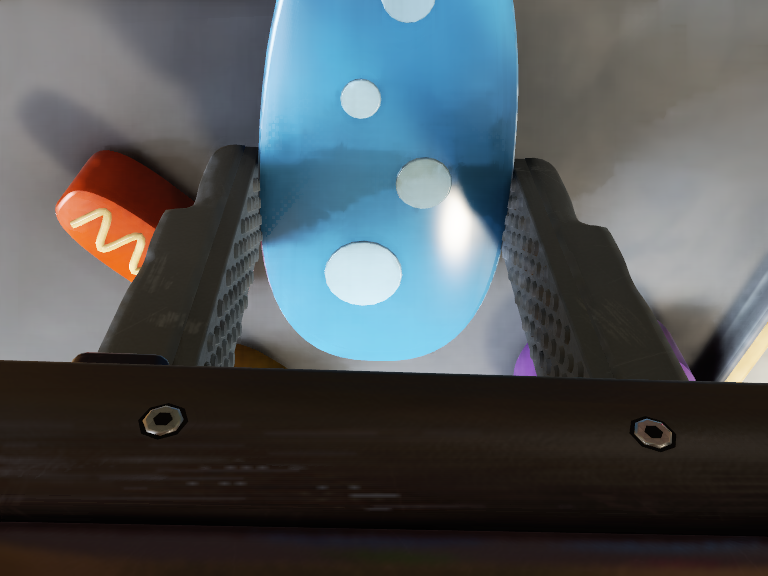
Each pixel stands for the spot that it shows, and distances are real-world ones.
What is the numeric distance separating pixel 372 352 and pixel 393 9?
84 millimetres

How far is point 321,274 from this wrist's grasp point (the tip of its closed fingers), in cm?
2.4

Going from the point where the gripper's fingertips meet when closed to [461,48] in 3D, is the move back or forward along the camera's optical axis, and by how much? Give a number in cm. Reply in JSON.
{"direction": "back", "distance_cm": 2.9}

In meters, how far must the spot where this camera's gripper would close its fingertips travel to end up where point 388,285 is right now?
0.022

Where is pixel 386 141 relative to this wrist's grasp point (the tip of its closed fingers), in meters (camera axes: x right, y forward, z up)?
(0.001, -0.018, 0.008)

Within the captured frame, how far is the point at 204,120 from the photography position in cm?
18.3

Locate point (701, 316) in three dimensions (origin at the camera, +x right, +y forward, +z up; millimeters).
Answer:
(101, 225, -9)

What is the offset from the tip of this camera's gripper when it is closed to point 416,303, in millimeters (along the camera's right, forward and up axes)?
(8, 7, -26)

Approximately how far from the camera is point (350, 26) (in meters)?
0.131

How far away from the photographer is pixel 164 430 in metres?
0.070

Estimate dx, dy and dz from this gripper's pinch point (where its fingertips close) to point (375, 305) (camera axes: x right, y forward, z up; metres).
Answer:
(-0.002, 0.007, -0.027)

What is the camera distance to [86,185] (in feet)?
0.560

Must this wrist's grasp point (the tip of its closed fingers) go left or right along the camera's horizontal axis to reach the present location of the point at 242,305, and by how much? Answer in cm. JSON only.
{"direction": "left", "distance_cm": 2.6}

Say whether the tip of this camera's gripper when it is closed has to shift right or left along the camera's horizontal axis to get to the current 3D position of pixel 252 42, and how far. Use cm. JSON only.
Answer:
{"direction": "left", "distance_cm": 3.2}

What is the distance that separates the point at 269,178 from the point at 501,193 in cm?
5.0

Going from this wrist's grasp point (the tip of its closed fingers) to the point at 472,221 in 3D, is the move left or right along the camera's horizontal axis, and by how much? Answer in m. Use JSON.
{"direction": "right", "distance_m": 0.020}

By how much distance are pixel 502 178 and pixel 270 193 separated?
1.96 inches

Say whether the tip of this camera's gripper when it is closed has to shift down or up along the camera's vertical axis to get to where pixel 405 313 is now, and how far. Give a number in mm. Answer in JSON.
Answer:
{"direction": "down", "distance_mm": 29}

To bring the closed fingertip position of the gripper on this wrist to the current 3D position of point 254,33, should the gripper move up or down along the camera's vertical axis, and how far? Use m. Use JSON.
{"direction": "up", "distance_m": 0.039}

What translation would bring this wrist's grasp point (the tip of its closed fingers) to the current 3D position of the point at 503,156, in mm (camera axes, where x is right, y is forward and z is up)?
(25, -15, 5)
